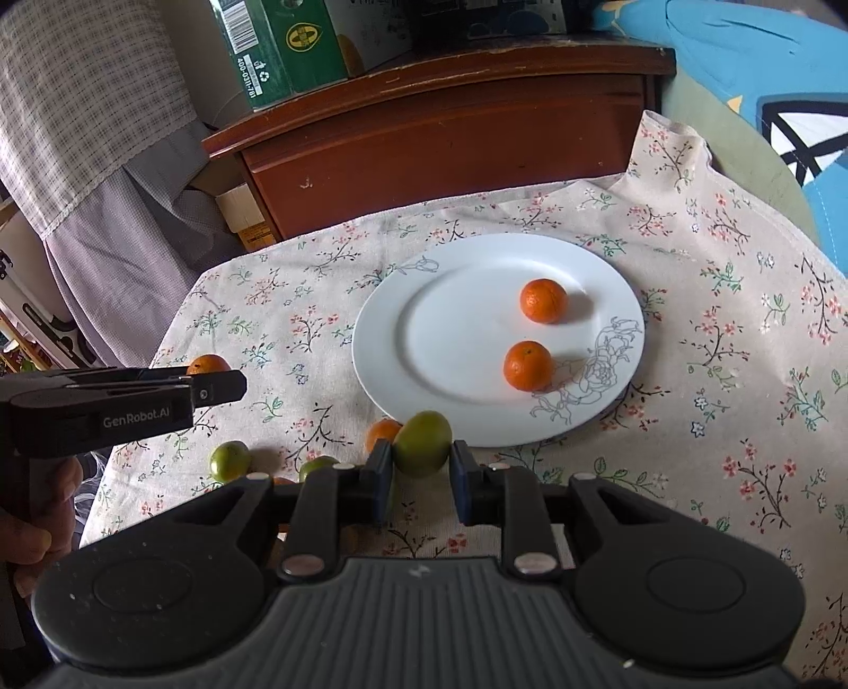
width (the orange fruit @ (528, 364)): 1 in
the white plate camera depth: 11 in
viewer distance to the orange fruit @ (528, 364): 9 in
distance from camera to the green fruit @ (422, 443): 5 in
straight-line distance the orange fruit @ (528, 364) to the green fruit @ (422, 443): 4 in
